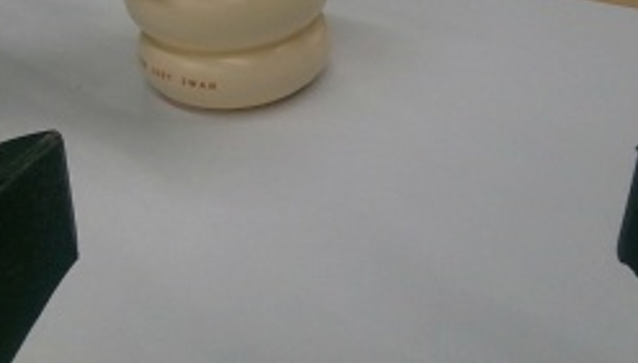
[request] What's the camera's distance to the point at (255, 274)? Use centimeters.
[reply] roughly 20.0 centimeters
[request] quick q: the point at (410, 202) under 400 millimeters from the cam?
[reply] yes
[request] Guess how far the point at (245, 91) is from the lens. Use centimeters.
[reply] roughly 25.9 centimeters
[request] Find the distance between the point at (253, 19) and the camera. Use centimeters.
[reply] roughly 23.9 centimeters
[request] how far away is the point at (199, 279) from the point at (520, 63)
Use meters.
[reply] roughly 0.214 meters
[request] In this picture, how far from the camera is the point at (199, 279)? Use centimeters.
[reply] roughly 19.8 centimeters
